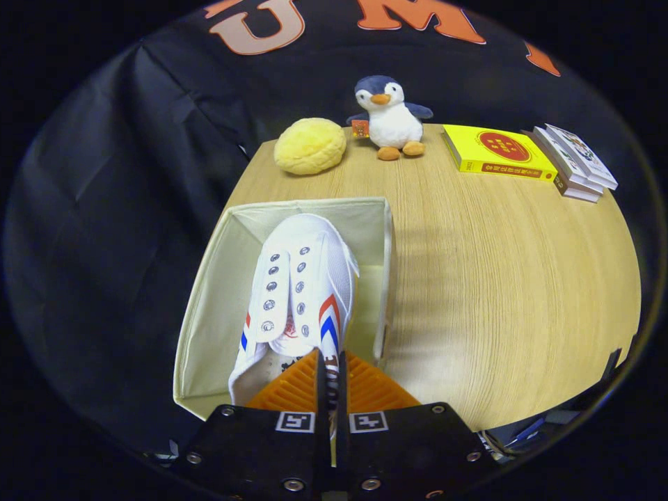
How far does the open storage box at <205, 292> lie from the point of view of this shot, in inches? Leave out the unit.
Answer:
8.6
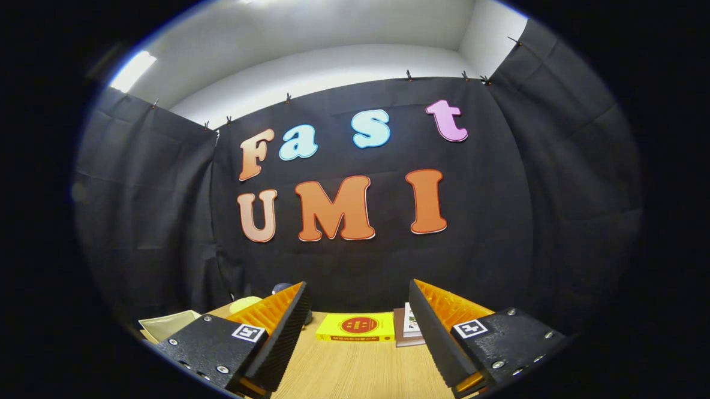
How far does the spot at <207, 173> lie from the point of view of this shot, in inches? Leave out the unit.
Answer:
42.3
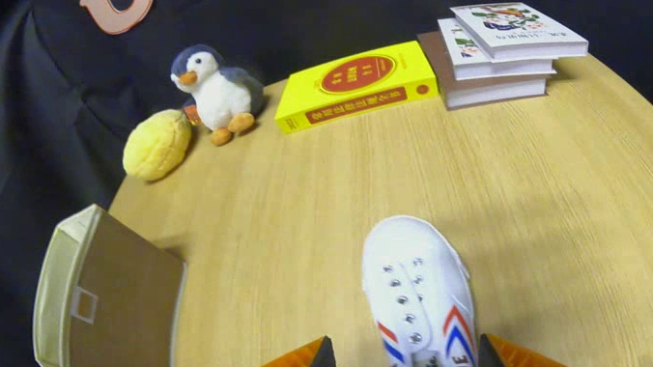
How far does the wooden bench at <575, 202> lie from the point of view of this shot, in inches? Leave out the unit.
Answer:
9.6
